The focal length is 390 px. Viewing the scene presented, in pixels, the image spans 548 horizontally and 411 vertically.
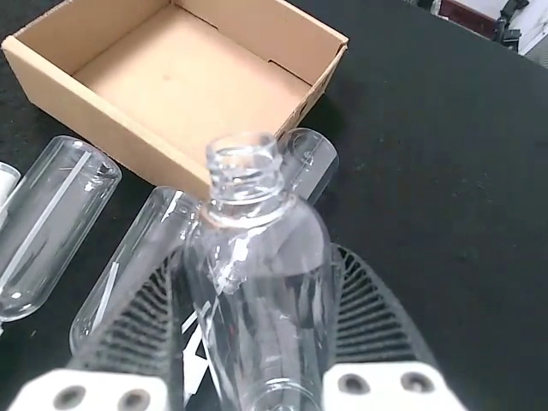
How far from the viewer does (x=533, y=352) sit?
247mm

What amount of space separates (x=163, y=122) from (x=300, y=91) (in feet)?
0.356

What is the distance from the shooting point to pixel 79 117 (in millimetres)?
227

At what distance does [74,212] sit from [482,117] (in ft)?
1.050

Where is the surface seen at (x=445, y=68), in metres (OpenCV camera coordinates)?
(0.159, -0.120, 0.352)

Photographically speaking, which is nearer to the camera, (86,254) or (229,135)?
(86,254)

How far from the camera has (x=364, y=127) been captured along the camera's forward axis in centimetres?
30.4

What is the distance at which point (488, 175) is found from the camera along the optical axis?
30.4 centimetres

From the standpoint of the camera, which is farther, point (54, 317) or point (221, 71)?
point (221, 71)

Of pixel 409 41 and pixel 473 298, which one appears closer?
pixel 473 298

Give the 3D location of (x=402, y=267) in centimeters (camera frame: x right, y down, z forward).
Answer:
(8.8, 4.3, 25.7)

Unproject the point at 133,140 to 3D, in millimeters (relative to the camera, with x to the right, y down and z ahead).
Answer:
(-72, -33, 208)

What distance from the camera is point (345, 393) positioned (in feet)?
0.249

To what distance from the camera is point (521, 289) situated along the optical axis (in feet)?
0.869

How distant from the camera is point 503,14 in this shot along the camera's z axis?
58.14 inches

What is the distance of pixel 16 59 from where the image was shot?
0.217 metres

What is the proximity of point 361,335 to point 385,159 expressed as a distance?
0.731 ft

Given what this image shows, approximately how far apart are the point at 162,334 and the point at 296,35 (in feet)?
0.827

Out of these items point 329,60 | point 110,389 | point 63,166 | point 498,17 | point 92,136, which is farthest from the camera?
point 498,17

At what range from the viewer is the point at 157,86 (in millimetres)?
284

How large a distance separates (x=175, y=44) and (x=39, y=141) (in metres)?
0.125

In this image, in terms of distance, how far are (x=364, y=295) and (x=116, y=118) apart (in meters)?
0.156

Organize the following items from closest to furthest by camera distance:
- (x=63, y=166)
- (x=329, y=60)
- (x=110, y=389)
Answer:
(x=110, y=389), (x=63, y=166), (x=329, y=60)
